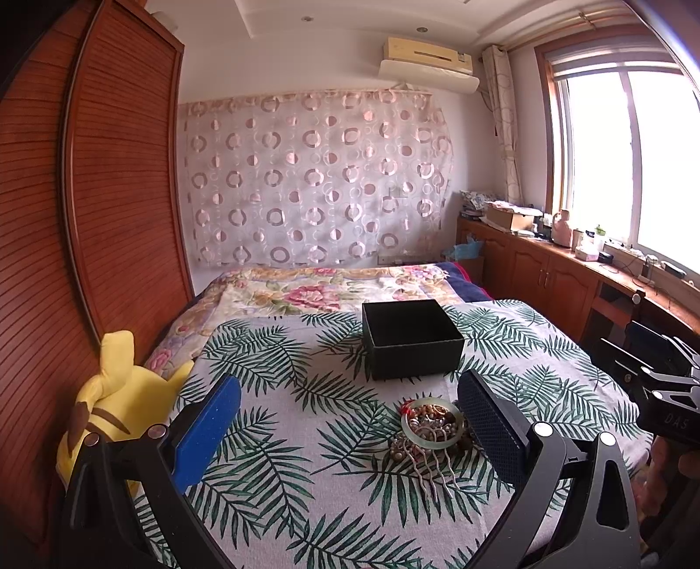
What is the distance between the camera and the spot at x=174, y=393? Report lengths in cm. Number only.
50.2
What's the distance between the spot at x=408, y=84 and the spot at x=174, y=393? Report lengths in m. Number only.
2.510
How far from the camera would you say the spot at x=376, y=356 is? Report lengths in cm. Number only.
32.9
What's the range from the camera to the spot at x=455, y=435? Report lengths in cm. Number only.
23.7
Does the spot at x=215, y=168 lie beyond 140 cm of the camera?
Yes.
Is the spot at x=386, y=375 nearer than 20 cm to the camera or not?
No.
